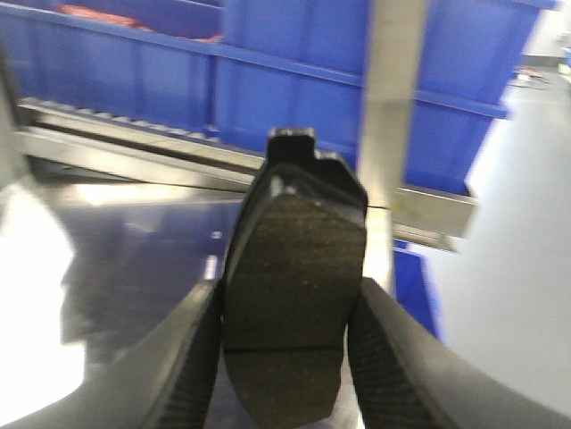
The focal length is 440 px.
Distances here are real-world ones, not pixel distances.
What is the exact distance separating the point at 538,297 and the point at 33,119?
69.78 inches

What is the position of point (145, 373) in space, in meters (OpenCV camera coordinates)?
(-0.023, 0.029, 0.074)

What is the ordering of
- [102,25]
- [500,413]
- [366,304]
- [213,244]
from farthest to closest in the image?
[102,25]
[213,244]
[366,304]
[500,413]

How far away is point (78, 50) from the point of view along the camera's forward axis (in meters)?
0.781

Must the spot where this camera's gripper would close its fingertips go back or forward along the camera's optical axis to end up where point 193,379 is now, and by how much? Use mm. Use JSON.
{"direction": "back", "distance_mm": 31}

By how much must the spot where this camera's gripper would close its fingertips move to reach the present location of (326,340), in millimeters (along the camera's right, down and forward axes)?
(11, 9, 4)

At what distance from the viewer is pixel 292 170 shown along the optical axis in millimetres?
110

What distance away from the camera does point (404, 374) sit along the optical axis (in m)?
0.074

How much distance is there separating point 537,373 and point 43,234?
1478 millimetres

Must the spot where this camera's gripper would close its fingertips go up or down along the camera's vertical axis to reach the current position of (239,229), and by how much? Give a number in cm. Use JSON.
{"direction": "up", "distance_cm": 2.2}

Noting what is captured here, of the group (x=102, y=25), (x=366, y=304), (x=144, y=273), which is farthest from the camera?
(x=102, y=25)

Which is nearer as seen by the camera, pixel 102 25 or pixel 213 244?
pixel 213 244

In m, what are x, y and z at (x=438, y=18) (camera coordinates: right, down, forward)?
(0.212, -0.255, 0.628)

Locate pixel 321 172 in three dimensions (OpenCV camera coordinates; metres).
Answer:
(0.009, -0.007, 0.113)

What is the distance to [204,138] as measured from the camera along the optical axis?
828 mm

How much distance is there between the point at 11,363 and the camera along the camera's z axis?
1.384 feet

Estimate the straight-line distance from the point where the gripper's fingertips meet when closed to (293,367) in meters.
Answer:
0.022

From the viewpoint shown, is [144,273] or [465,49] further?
[465,49]

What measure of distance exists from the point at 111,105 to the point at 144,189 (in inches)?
8.90

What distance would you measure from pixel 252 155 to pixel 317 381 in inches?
24.68

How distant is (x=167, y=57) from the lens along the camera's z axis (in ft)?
2.501

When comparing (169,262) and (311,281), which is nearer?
(311,281)

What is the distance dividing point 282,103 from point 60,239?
0.388 m

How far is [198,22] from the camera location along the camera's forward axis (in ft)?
3.305

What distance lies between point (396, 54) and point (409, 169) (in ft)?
0.769

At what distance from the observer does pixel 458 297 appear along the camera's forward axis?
1.713m

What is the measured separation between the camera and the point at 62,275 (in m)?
0.532
